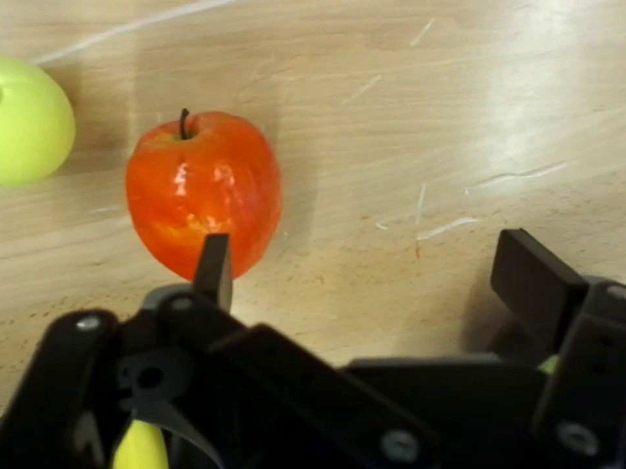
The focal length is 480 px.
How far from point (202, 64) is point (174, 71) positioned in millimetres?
16

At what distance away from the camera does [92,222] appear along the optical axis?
276mm

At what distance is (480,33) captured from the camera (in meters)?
0.273

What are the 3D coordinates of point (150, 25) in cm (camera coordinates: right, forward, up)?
(-8.4, 24.4, 10.9)

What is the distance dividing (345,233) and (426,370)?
0.212 m

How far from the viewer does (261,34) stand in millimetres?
254

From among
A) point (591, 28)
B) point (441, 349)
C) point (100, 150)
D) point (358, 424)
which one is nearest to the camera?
point (358, 424)

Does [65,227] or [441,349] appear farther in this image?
[441,349]

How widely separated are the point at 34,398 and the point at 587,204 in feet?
1.124

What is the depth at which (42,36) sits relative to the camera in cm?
23.8

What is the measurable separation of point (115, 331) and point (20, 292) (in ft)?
0.727

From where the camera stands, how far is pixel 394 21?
0.263 metres

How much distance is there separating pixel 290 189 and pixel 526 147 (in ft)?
0.499

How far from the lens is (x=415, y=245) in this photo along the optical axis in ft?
1.041

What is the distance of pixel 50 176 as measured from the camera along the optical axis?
0.862 feet

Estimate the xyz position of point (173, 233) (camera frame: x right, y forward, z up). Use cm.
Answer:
(-6.3, 21.2, 0.0)

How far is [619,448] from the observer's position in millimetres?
70

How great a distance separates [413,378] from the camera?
0.093 metres

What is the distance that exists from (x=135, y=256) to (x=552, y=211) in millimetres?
273

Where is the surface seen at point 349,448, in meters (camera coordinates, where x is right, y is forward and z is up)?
(0.005, 0.070, -0.031)

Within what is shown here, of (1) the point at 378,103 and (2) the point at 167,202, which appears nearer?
(2) the point at 167,202

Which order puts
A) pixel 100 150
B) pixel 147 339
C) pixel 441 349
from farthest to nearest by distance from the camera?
1. pixel 441 349
2. pixel 100 150
3. pixel 147 339

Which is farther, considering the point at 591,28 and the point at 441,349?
the point at 441,349
